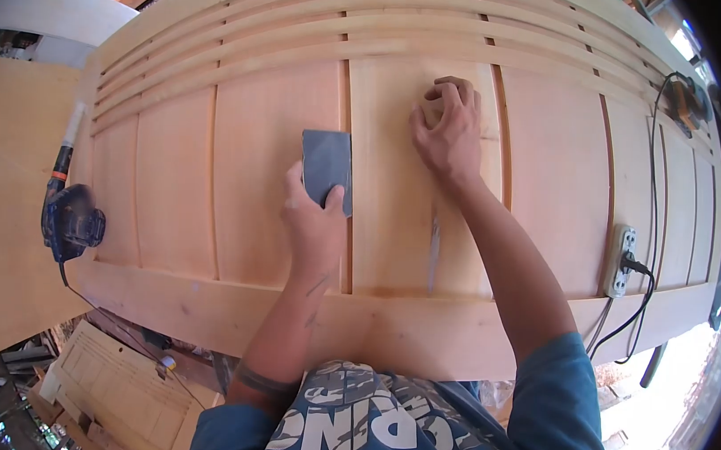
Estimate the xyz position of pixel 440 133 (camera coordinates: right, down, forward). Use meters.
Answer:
(0.091, -0.101, 0.283)

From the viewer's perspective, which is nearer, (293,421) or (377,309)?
(293,421)

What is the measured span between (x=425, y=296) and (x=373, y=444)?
0.709 ft

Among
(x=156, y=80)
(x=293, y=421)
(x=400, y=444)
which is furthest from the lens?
(x=156, y=80)

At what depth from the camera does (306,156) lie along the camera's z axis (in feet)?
1.057

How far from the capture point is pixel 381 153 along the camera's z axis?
13.65 inches

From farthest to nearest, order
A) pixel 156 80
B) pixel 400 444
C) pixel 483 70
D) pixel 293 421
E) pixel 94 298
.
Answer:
pixel 94 298, pixel 156 80, pixel 483 70, pixel 293 421, pixel 400 444

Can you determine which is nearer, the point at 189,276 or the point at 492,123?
the point at 492,123

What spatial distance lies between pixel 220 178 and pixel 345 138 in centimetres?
20.3

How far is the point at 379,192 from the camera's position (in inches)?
13.88

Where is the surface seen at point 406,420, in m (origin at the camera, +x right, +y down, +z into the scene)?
(0.047, 0.175, 0.199)

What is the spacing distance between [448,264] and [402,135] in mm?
179

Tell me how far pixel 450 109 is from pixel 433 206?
12.7 cm

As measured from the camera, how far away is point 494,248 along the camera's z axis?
0.867ft

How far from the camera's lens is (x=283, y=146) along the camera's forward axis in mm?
363

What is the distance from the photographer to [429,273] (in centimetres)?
35.4

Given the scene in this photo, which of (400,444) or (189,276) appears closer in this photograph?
(400,444)

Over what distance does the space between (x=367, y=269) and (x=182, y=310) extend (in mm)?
347

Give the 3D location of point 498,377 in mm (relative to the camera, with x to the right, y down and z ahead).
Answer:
(228, 235, 346)

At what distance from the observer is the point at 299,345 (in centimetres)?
28.8

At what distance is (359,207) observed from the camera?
35.9cm

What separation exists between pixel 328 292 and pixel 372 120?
24.4 cm

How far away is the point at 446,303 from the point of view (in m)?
0.351
